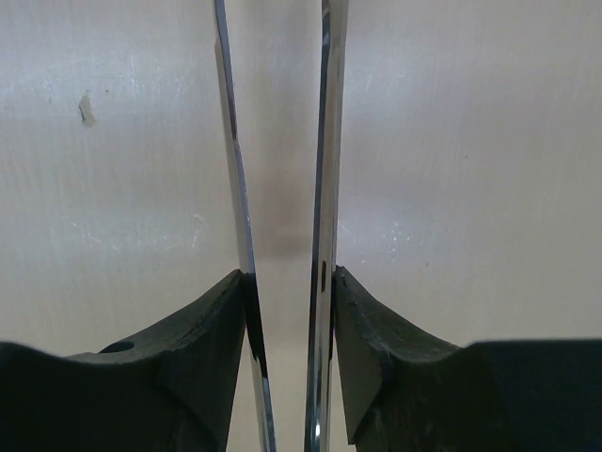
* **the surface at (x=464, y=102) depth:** 18 centimeters
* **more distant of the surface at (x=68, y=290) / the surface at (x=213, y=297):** the surface at (x=68, y=290)
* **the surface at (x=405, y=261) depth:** 20 centimeters
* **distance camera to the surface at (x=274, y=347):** 21 centimeters
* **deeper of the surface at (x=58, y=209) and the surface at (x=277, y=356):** the surface at (x=277, y=356)
